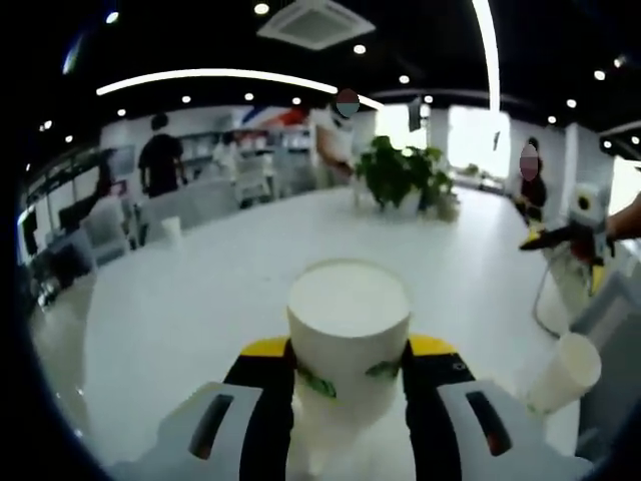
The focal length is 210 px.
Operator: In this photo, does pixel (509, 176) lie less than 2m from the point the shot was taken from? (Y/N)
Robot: N
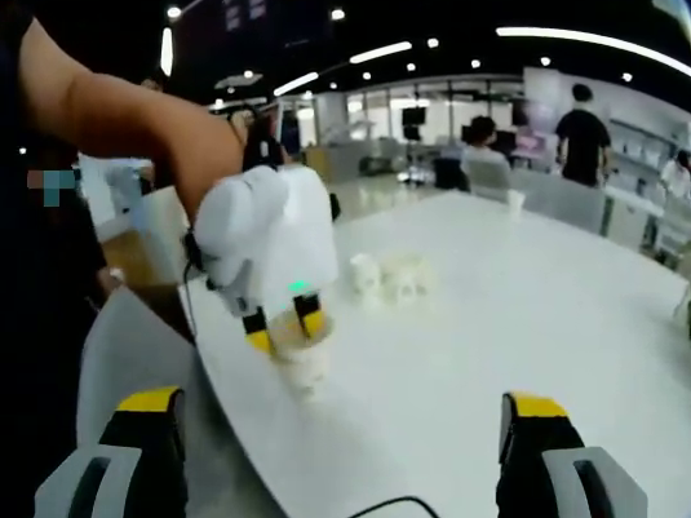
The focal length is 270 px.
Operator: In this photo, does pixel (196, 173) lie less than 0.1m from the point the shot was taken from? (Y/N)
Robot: N
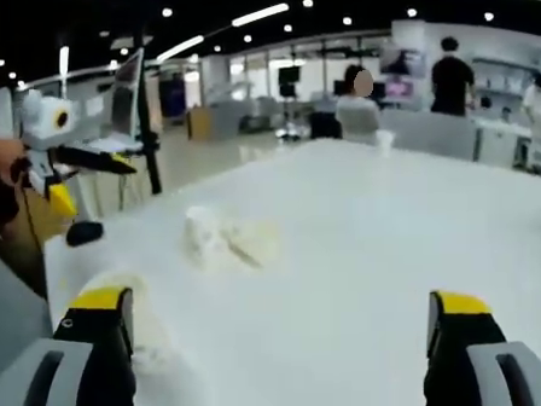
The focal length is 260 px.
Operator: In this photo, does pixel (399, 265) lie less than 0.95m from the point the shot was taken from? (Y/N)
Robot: Y
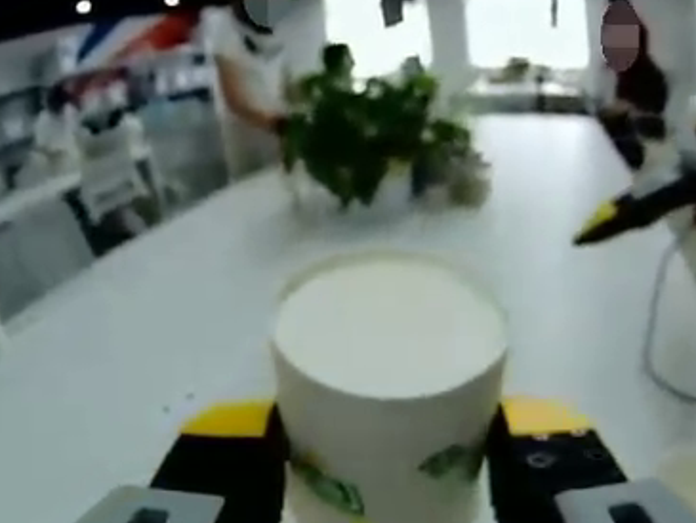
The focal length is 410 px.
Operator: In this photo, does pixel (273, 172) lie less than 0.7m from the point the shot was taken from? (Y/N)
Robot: N
